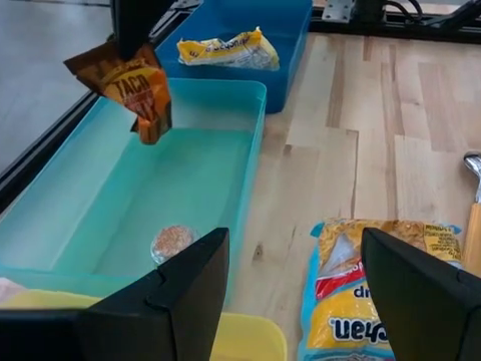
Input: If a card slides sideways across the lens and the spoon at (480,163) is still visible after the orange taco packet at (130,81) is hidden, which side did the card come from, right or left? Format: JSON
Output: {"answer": "left"}
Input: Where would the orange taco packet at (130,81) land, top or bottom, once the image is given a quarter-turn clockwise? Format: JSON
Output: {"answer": "top"}
